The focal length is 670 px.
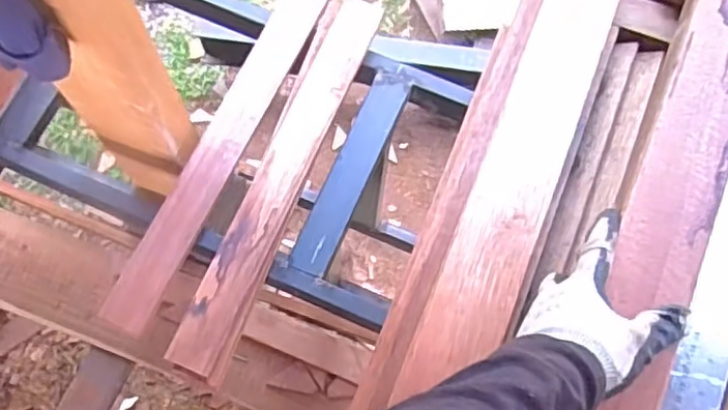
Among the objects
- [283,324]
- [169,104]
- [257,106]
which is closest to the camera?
[169,104]

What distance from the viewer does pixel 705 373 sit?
1.569ft

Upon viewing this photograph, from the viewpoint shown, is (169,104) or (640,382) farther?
(169,104)

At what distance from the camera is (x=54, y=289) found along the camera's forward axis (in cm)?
131.0

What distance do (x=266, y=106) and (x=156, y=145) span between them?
17.1 centimetres

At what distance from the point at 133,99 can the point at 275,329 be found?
577mm

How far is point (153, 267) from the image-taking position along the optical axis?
3.019ft

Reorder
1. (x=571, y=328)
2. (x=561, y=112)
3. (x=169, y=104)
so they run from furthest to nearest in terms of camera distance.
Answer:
(x=169, y=104), (x=561, y=112), (x=571, y=328)

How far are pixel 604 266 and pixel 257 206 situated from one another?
1.845 feet

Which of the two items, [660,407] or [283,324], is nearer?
[660,407]

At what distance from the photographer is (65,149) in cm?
219.6

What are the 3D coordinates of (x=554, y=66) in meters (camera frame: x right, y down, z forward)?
(0.171, -0.123, 0.622)

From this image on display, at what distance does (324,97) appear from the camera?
3.288 feet

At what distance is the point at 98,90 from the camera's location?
888 mm

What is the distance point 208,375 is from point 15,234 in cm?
70.8

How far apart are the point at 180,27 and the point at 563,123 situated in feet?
6.56

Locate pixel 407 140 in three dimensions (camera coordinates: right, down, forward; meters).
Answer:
(0.141, -0.208, 2.230)

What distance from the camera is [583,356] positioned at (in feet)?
1.32

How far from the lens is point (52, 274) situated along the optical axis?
132.0cm

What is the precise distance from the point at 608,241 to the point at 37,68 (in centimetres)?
58.2

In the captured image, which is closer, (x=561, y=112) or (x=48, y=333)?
(x=561, y=112)

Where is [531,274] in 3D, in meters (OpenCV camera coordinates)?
(0.139, 0.059, 0.560)

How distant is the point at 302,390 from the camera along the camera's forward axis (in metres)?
1.25
